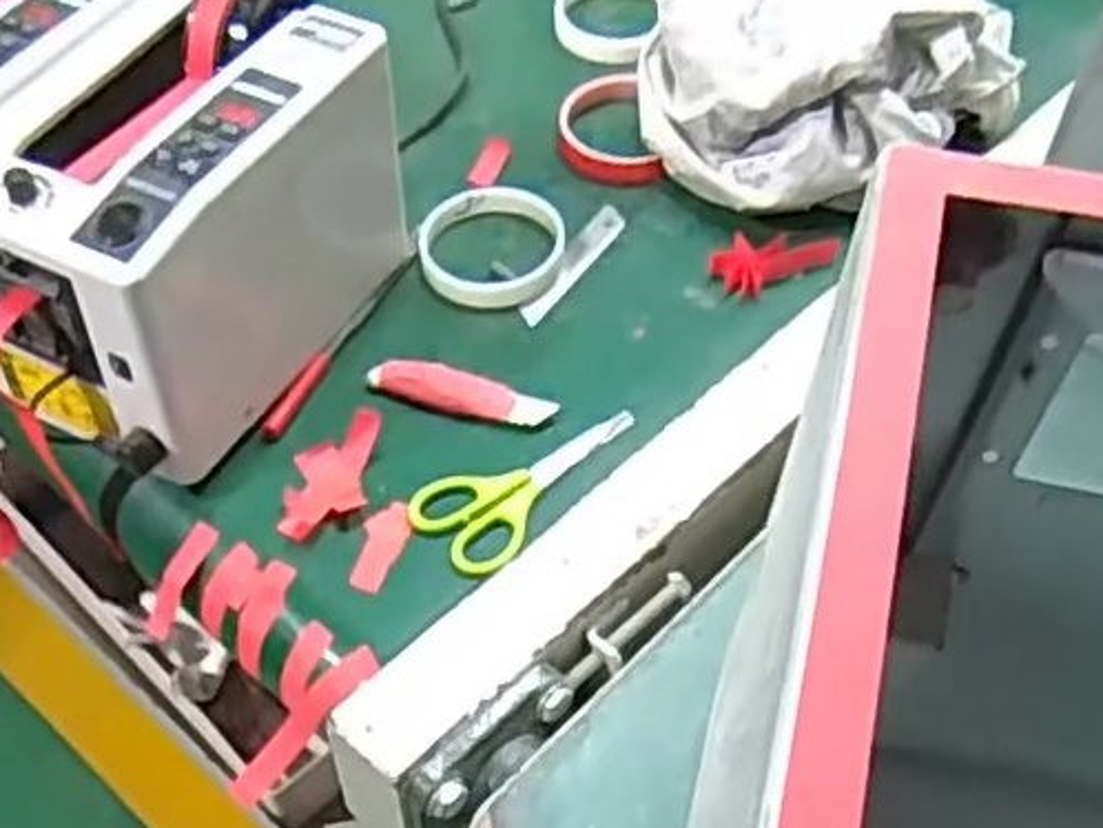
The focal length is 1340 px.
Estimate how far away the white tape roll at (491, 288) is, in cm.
77.5
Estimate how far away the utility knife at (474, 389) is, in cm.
71.6
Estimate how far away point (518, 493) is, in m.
0.683
